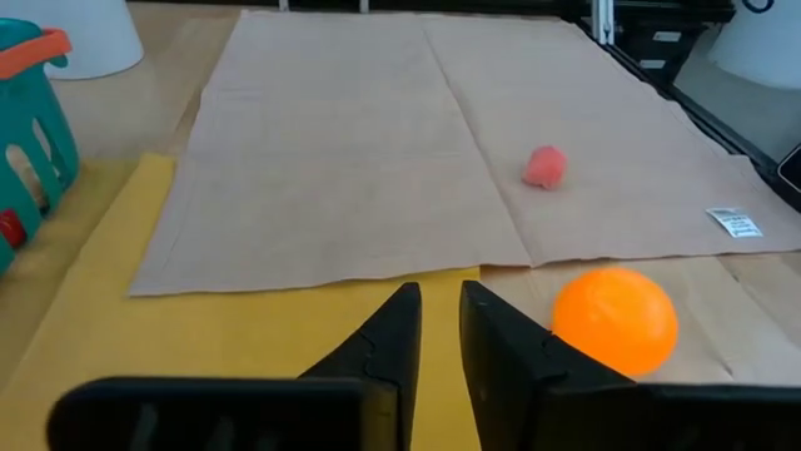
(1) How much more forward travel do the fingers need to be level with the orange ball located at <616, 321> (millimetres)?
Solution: about 56 mm
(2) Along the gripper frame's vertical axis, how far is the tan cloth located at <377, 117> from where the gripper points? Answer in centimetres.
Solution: up by 2.6 cm
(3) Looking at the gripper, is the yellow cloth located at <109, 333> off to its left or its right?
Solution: left
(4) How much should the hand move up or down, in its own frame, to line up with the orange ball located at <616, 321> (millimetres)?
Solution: down by 43 mm
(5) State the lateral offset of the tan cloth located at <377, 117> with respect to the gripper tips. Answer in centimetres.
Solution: left by 3.5 cm
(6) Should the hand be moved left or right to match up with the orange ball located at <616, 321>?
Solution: right
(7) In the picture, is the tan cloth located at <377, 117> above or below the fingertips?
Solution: above
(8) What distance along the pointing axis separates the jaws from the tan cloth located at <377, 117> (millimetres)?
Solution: about 275 mm
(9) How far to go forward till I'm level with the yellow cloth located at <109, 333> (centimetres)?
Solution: about 6.9 cm
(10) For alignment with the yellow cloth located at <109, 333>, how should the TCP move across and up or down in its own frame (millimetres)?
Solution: left by 154 mm and down by 59 mm
